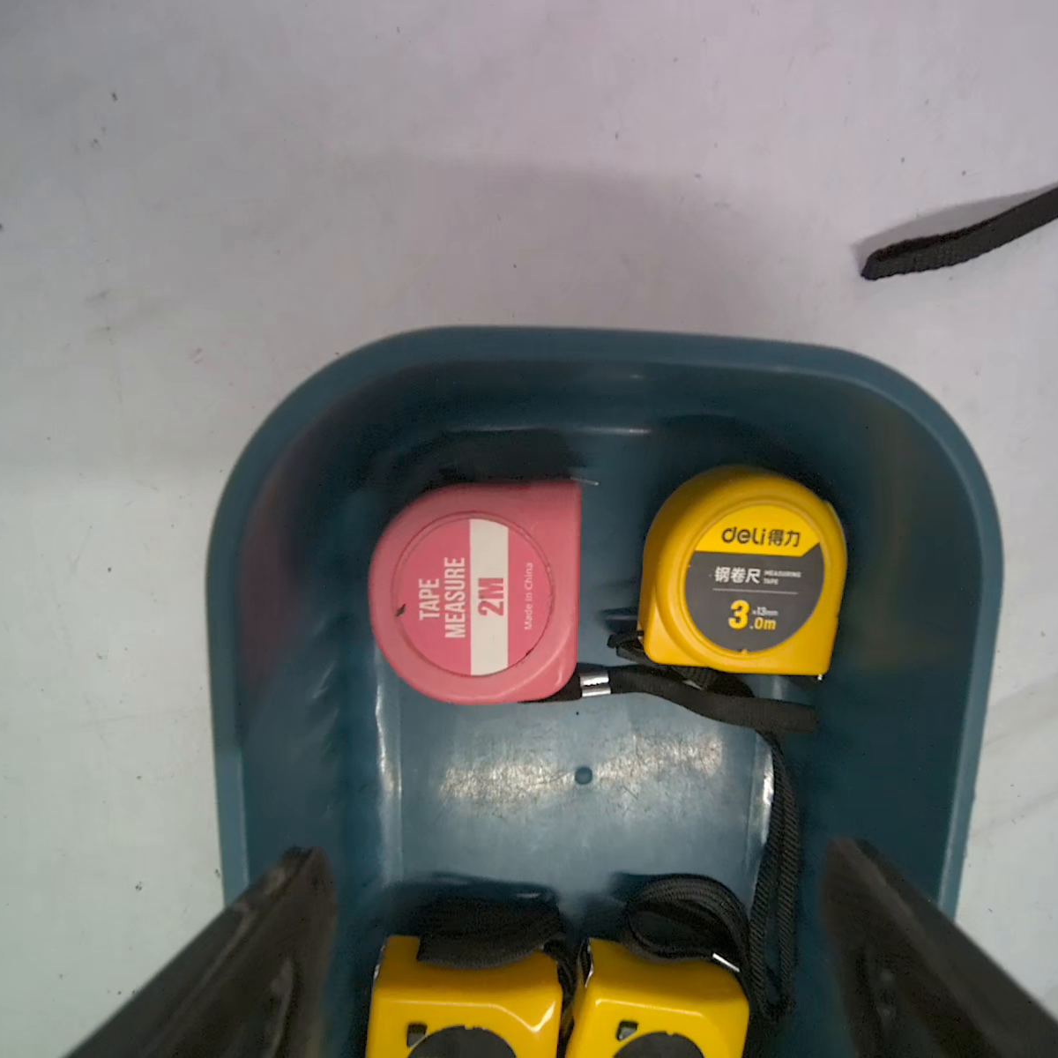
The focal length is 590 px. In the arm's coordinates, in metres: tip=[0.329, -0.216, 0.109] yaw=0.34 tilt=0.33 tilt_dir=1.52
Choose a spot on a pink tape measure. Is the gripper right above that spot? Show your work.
Pink tape measure: pixel (474, 556)
Going straight down, the gripper lands at: (522, 685)
Offset right in the image ≈ -0.012 m
Offset up in the image ≈ 0.034 m
Image right, in the arm's axes = (cos(yaw), sin(yaw)) = (cos(0.34), sin(0.34)) = (0.943, 0.333)
Image up, in the arm's axes = (-sin(yaw), cos(yaw)) = (-0.333, 0.943)
Move = offset right × image right + offset up × image up = -0.012 × (0.943, 0.333) + 0.034 × (-0.333, 0.943) = (-0.023, 0.028) m
New position = tip + move = (0.329, -0.216) + (-0.023, 0.028) = (0.306, -0.188) m
Distance to move = √((-0.023)² + 0.028²) = 0.036 m
Lined up (within 0.02 m)? 0.036 ≥ 0.02, so no
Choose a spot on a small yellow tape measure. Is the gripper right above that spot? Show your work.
Small yellow tape measure: pixel (745, 553)
Going straight down, the gripper lands at: (522, 685)
Offset right in the image ≈ 0.058 m
Offset up in the image ≈ 0.033 m
Image right, in the arm's axes = (cos(yaw), sin(yaw)) = (cos(0.34), sin(0.34)) = (0.943, 0.333)
Image up, in the arm's axes = (-sin(yaw), cos(yaw)) = (-0.333, 0.943)
Move = offset right × image right + offset up × image up = 0.058 × (0.943, 0.333) + 0.033 × (-0.333, 0.943) = (0.044, 0.050) m
New position = tip + move = (0.329, -0.216) + (0.044, 0.050) = (0.373, -0.166) m
Distance to move = √(0.044² + 0.050²) = 0.067 m
Lined up (within 0.02 m)? 0.067 ≥ 0.02, so no
